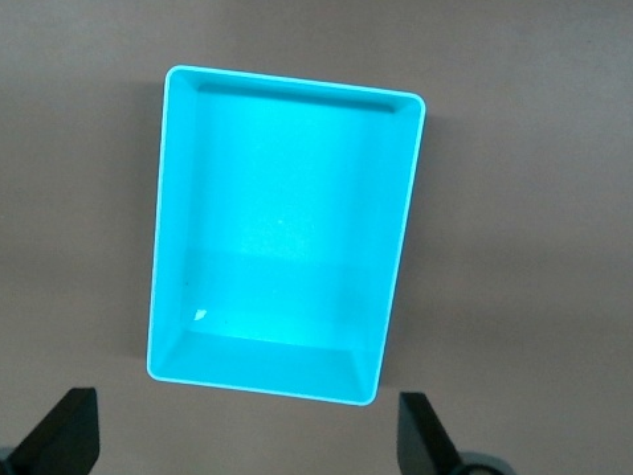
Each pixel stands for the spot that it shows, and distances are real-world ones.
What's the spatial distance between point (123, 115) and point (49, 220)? 15.6 centimeters.
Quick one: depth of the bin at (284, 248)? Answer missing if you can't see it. 59.8 centimeters.
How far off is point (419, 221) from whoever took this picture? 59.7 centimeters.
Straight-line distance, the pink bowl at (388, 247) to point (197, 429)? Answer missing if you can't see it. missing
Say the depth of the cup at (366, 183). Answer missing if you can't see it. missing
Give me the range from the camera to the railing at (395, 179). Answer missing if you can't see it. missing
